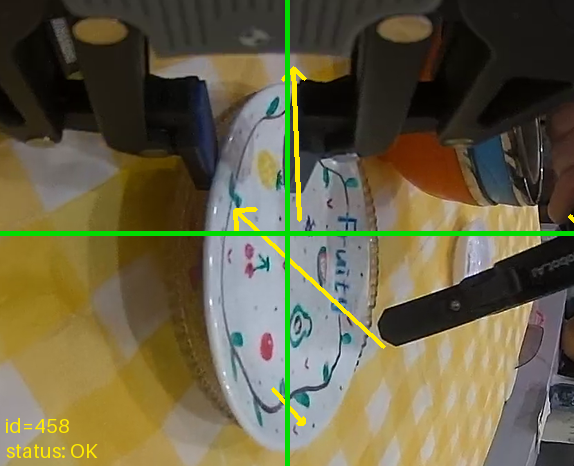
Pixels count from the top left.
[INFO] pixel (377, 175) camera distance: 339 mm
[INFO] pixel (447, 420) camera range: 471 mm
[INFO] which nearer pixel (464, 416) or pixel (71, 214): pixel (71, 214)
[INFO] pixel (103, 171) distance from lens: 169 mm
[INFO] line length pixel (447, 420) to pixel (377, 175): 275 mm
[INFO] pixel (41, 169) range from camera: 149 mm
